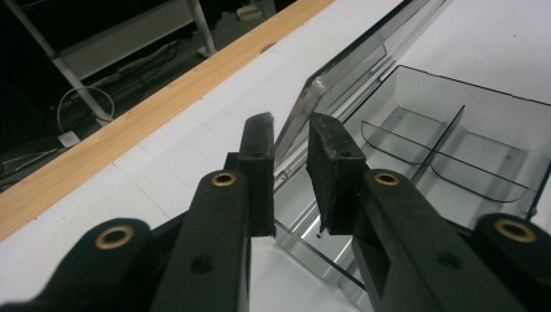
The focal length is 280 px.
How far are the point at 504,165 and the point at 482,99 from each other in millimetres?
54

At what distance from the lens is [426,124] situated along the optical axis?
25.4 centimetres

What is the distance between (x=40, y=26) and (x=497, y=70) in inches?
60.30

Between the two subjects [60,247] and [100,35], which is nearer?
[60,247]

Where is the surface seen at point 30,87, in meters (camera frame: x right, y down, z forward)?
(-1.064, -0.298, 1.214)

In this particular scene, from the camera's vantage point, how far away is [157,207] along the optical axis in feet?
0.798

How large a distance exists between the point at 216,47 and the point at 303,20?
1.513 metres

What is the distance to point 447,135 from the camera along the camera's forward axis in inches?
9.04

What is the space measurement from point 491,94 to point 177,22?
1.685 meters

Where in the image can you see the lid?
[351,52]

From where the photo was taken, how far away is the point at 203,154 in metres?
0.277

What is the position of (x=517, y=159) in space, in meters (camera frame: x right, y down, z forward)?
(0.189, 0.002, 0.219)

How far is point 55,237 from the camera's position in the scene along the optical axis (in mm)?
239

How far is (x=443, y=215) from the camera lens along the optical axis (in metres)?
0.199

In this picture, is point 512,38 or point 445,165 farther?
point 512,38

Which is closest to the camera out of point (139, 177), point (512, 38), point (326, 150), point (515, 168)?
point (326, 150)

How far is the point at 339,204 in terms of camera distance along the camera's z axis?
8.7 centimetres

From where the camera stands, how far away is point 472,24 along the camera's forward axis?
1.170 ft
